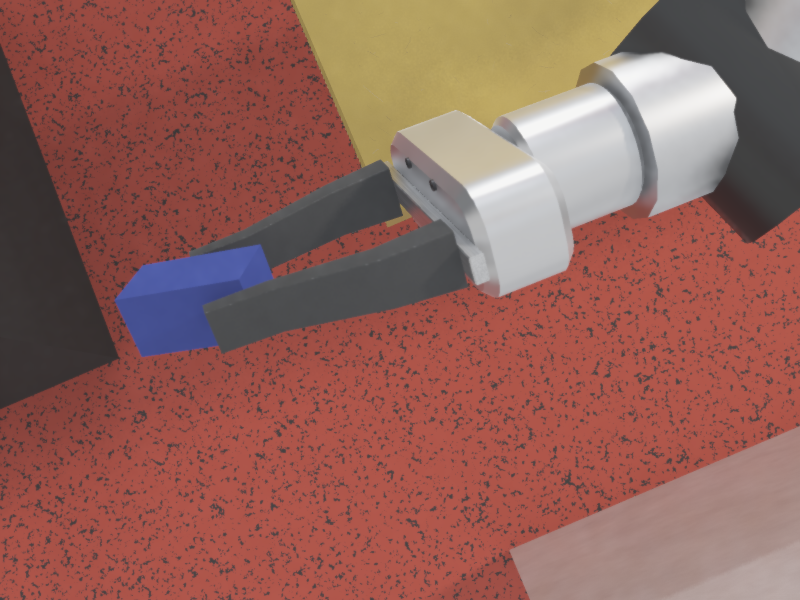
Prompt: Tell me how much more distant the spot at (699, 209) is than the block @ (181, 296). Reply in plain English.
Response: With the block @ (181, 296) set to zero depth, the spot at (699, 209) sits at 95.0cm.

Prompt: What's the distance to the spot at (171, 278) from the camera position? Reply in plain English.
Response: In this image, the depth of the spot at (171, 278) is roughly 38.3cm.

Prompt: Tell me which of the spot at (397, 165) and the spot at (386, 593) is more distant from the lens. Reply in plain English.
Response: In this photo, of the spot at (397, 165) and the spot at (386, 593), the more distant one is the spot at (386, 593).

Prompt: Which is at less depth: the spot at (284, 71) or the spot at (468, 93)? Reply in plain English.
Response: Of the spot at (284, 71) and the spot at (468, 93), the shallower in depth is the spot at (468, 93).

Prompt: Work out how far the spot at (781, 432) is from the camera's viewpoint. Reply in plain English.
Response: The image puts the spot at (781, 432) at a depth of 127.8cm.

